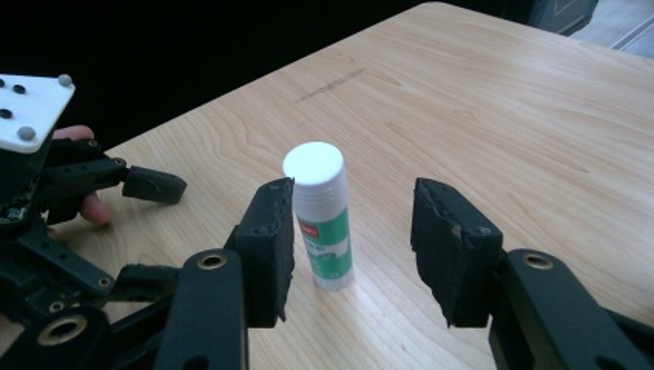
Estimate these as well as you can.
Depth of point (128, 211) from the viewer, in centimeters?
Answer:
about 26.4 cm
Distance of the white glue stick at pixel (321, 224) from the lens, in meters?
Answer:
about 0.150 m
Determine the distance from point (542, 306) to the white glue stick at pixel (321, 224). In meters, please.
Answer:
about 0.102 m
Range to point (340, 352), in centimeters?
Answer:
about 17.7 cm
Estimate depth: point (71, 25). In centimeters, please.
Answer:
about 49.4 cm
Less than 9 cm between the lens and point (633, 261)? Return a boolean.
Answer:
false
